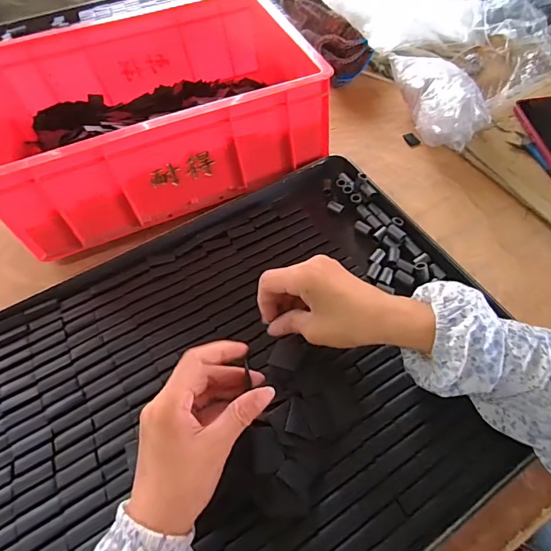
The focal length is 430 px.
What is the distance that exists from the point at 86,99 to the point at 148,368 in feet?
1.491

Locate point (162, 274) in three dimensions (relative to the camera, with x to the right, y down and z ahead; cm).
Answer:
(-12.7, -0.6, 51.3)

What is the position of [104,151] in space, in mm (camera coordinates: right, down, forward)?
(-179, -134, 459)

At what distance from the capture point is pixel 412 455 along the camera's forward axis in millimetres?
386

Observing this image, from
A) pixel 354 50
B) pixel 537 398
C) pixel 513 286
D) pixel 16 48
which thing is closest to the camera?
pixel 537 398

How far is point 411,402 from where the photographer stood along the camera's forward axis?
1.328ft

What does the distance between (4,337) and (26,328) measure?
0.021 meters

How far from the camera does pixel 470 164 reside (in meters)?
0.565

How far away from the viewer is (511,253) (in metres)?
0.493

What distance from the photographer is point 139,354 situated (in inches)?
18.21

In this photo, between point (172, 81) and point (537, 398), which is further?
point (172, 81)

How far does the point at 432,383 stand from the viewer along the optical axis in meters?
0.349

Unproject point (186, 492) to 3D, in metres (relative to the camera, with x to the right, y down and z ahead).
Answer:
(-0.057, 0.138, 0.319)

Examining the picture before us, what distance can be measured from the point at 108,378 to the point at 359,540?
0.864ft

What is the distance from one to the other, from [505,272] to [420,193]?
0.469 feet

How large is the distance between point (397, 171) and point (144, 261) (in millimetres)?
345

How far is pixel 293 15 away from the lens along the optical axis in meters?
0.725

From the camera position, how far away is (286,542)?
1.206ft

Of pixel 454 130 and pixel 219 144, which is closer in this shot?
pixel 219 144

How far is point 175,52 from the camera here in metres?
0.663

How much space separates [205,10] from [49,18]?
0.500m

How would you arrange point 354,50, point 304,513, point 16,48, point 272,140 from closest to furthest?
point 304,513
point 272,140
point 16,48
point 354,50
